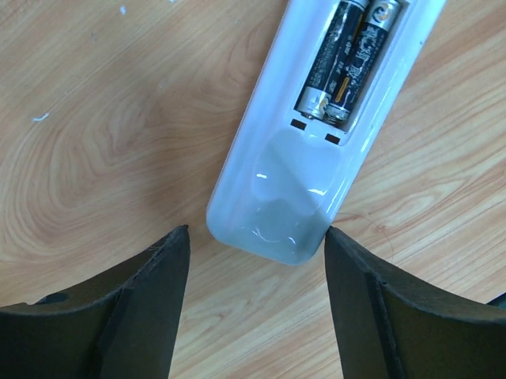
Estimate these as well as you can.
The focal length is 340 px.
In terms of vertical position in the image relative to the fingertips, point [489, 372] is further down.
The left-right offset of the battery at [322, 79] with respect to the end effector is 2.3cm right.
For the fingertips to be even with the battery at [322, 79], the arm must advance 2.4cm.
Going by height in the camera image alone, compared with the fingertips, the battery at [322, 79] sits higher.
